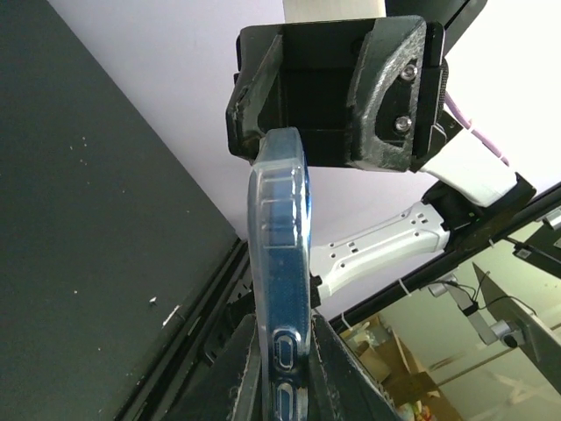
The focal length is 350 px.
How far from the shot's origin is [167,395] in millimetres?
352

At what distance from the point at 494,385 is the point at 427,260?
3.114 meters

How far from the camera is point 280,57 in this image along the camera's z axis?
5.67 inches

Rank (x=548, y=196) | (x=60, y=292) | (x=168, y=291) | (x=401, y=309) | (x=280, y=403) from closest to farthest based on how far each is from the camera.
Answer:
1. (x=280, y=403)
2. (x=60, y=292)
3. (x=168, y=291)
4. (x=548, y=196)
5. (x=401, y=309)

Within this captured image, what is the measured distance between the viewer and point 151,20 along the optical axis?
0.705 m

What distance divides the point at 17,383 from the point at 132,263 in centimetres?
18.4

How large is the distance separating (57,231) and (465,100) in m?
0.719

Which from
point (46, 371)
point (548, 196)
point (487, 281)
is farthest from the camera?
point (487, 281)

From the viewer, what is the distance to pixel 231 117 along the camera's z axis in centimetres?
10.7

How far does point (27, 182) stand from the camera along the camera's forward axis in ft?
1.188

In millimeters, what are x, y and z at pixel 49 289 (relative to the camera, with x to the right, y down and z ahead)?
(-213, 70, 313)

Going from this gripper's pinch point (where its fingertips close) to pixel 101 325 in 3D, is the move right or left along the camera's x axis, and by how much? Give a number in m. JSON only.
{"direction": "left", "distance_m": 0.178}

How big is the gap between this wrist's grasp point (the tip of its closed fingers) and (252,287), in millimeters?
532

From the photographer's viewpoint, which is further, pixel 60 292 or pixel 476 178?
pixel 476 178

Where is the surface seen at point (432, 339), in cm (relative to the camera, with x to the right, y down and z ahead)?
(137.6, 114.6, 310.6)

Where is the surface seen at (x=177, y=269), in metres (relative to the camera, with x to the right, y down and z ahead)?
(-0.148, 0.080, 0.490)

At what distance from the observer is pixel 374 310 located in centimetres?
81.0

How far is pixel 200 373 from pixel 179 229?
0.761 ft

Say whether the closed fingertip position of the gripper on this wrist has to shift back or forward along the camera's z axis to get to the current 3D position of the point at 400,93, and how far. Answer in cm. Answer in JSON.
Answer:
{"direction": "forward", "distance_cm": 5.0}

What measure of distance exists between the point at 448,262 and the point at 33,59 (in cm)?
84.6

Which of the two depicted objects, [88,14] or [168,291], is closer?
[168,291]

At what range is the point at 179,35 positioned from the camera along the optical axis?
70.6 cm

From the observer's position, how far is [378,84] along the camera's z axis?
0.348ft

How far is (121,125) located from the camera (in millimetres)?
596

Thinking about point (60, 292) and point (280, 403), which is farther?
point (60, 292)

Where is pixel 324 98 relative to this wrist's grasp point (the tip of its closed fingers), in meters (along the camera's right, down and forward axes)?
(0.021, -0.089, 0.071)

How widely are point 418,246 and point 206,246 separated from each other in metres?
0.344
